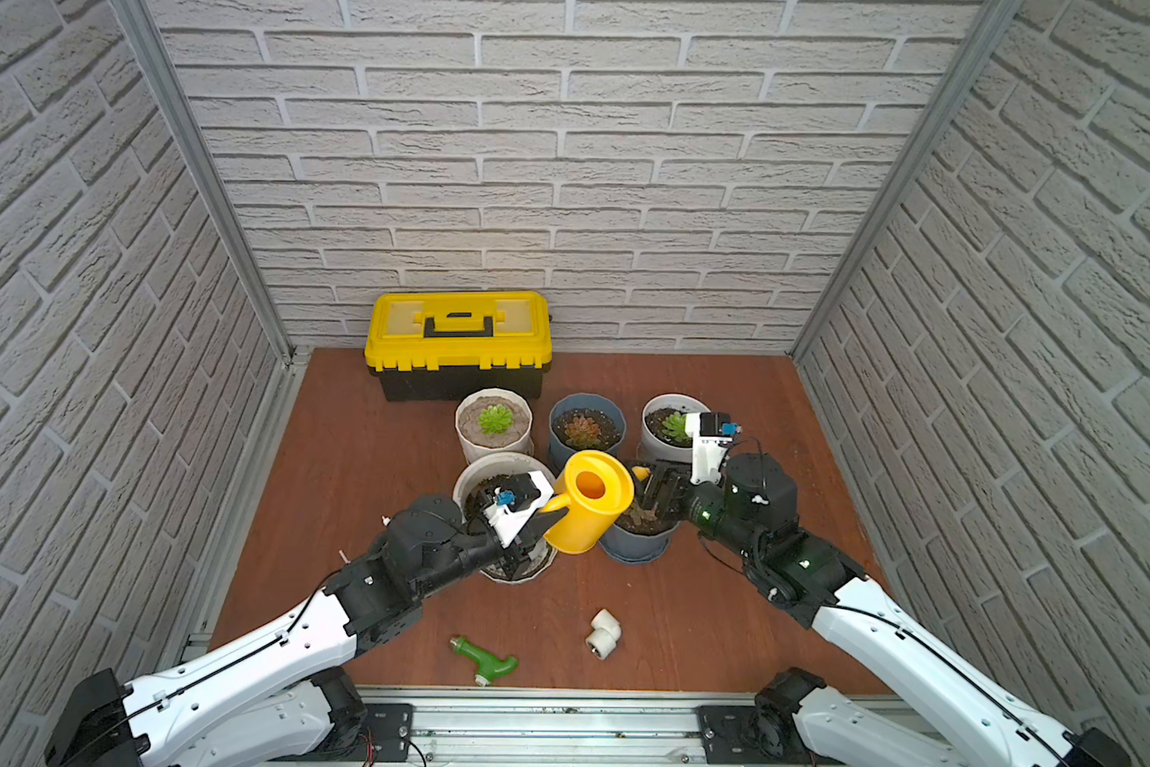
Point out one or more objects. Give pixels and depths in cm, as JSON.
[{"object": "green spray nozzle", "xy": [488, 668], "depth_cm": 79.9}, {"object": "yellow black plastic toolbox", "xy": [422, 346], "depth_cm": 101.7}, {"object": "white PVC elbow fitting", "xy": [606, 631], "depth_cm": 82.1}]
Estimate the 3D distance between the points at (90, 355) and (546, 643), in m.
0.751
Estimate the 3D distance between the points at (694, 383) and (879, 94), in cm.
58.4
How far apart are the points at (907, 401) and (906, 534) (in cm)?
23.1
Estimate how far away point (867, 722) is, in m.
0.584
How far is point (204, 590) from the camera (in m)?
0.932
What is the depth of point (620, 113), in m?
0.865
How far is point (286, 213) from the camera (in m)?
1.000
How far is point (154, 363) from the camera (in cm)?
81.3
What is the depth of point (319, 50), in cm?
79.5
